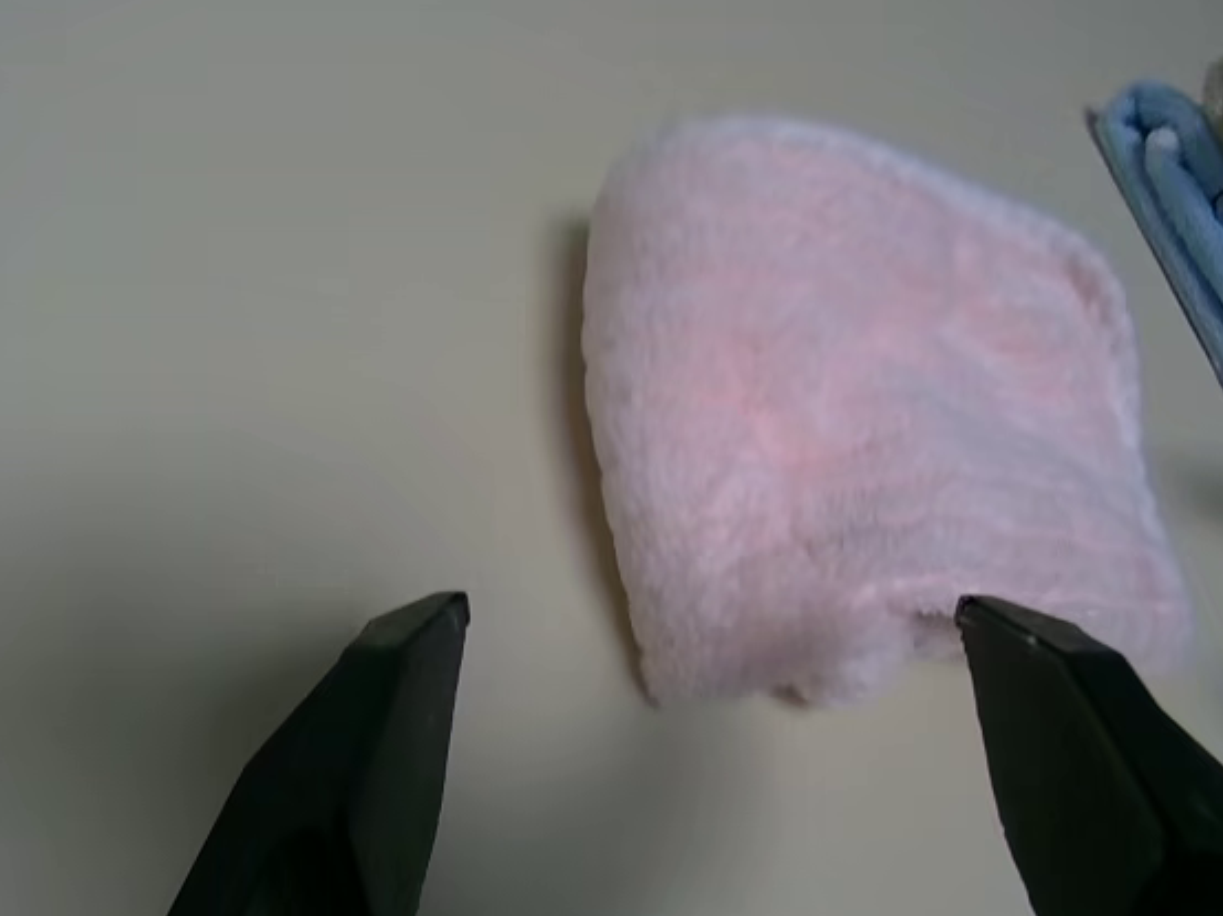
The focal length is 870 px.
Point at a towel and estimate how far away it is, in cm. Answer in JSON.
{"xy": [866, 499], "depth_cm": 17.6}
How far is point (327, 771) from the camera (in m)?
0.079
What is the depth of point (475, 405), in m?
0.186
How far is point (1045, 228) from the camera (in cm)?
22.5
